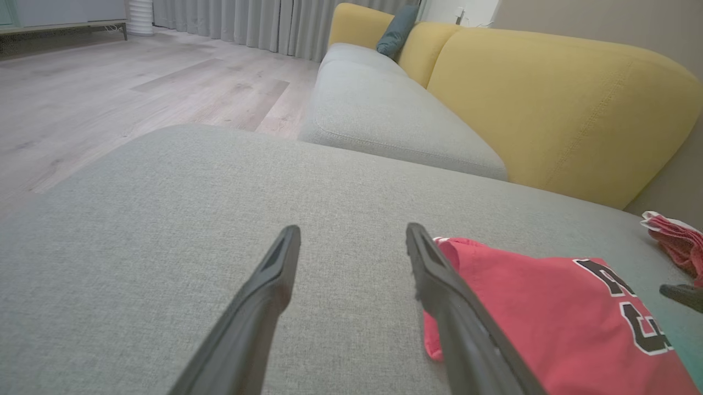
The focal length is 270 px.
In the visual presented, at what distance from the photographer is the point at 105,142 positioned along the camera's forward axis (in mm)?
975

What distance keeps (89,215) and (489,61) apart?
1.199 meters

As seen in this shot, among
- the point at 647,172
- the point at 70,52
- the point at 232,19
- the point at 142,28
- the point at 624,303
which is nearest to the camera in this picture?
the point at 624,303

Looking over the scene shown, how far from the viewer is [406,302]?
223 millimetres

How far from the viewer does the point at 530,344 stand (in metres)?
0.178

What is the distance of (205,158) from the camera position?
13.35 inches

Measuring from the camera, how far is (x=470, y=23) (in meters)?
1.826

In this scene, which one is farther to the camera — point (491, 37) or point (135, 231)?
point (491, 37)

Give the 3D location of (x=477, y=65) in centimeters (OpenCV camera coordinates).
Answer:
(50.5, -58.2, 106.0)

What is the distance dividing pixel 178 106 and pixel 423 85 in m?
1.374

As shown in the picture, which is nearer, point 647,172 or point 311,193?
point 311,193

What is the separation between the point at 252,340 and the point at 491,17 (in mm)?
2118

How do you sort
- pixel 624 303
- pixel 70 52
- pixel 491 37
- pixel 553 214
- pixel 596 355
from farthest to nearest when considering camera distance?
pixel 70 52, pixel 491 37, pixel 553 214, pixel 624 303, pixel 596 355

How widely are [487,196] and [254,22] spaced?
3.792m

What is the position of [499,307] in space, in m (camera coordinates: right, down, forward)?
(0.104, 0.069, 0.187)

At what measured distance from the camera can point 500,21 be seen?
57.44 inches

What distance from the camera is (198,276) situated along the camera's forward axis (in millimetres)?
203

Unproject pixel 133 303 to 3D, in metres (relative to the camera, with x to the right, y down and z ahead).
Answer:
(-0.150, 0.064, 0.179)

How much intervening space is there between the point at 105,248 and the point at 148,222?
0.038m

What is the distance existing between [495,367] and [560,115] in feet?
2.622

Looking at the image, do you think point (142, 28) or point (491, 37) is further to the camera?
point (142, 28)

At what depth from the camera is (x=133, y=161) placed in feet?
1.031

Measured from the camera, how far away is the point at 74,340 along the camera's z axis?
15.5 cm
